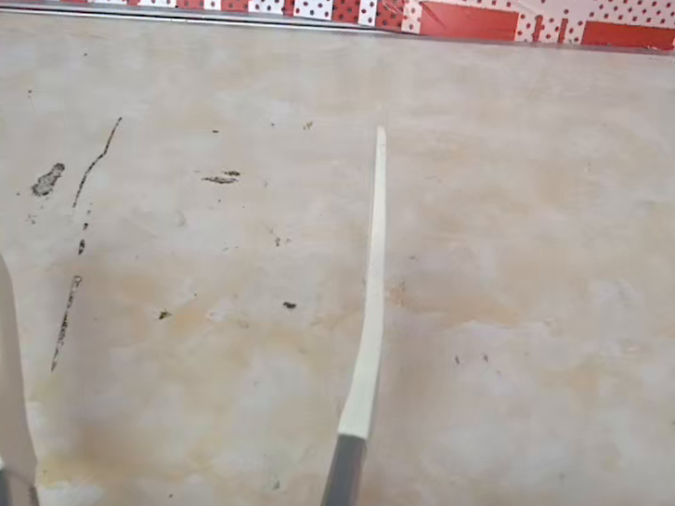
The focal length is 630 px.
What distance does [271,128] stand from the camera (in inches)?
12.70

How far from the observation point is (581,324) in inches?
9.41

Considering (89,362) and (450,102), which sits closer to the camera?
(89,362)

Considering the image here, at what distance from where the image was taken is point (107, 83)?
344 millimetres

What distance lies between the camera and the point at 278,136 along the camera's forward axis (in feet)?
1.048

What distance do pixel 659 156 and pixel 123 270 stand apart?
0.266m

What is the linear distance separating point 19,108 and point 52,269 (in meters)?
0.115

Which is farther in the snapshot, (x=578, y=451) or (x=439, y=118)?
(x=439, y=118)

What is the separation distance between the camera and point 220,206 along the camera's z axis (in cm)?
28.0

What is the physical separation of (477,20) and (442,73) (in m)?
0.097

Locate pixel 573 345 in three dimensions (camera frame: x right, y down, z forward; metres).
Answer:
(0.091, 0.033, 0.232)

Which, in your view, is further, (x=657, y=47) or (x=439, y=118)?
(x=657, y=47)

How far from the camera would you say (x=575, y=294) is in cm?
25.1

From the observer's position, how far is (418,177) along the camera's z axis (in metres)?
0.300

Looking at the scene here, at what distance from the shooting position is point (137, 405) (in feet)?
0.687

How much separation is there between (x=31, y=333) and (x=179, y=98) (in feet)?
0.502

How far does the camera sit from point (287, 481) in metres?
0.192

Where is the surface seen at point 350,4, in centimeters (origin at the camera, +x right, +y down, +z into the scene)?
(1.1, -16.1, 44.5)

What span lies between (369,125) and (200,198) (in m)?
0.098

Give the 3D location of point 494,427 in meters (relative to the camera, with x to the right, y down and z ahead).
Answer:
(0.054, 0.056, 0.207)

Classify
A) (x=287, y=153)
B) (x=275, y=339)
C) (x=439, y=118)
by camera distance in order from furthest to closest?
(x=439, y=118)
(x=287, y=153)
(x=275, y=339)

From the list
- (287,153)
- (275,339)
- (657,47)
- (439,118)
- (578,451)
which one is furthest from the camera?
(657,47)
